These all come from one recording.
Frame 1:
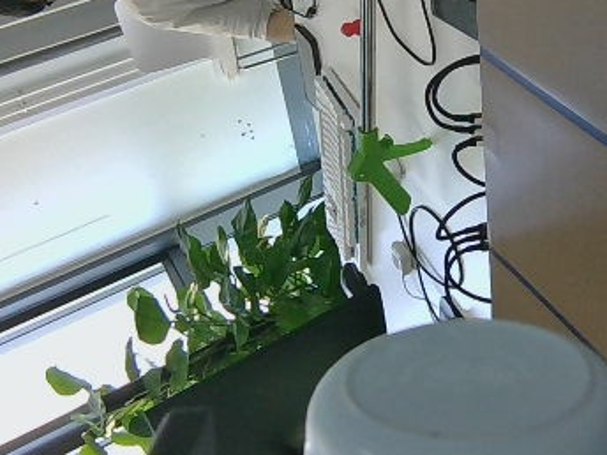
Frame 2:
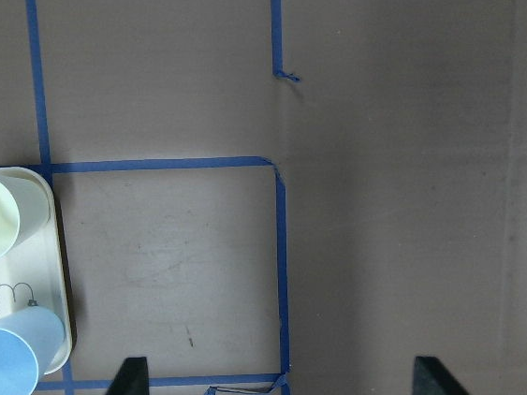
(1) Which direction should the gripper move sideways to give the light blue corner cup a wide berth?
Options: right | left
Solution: right
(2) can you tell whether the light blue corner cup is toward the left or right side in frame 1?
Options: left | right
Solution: right
